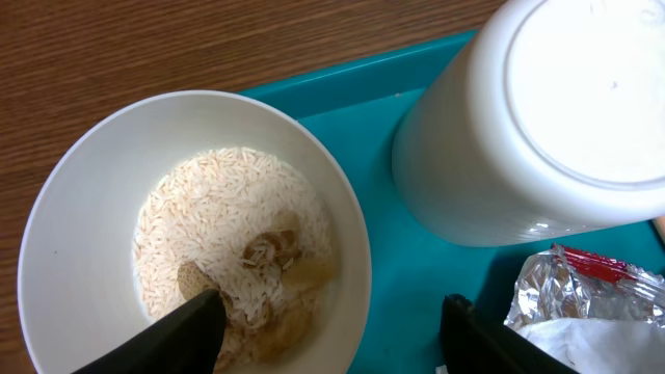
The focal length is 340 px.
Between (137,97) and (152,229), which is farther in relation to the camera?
(137,97)

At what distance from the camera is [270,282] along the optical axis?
0.466ft

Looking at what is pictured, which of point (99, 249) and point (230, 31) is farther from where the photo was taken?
point (230, 31)

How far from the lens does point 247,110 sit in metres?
0.117

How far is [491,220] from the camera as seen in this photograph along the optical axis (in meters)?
0.095

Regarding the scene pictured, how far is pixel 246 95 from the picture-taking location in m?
0.150

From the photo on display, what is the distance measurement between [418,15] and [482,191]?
4.65 inches

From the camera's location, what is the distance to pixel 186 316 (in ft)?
0.243

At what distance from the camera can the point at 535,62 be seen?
6.7 cm

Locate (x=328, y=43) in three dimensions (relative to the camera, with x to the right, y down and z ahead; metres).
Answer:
(-0.002, -0.072, 0.167)

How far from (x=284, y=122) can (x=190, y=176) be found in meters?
0.063

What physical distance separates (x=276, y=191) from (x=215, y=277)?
4.5 cm

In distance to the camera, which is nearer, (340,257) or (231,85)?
(340,257)

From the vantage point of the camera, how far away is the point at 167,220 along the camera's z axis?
14.9cm

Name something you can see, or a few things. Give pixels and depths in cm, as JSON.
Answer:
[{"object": "upturned white cup", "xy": [551, 115], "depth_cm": 6.7}, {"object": "red scrap", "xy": [595, 266], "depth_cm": 13.7}]

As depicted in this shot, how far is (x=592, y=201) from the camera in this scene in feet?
0.224

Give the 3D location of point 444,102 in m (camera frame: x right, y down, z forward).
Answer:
(0.029, -0.023, 0.089)

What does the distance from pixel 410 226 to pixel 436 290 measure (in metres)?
0.029
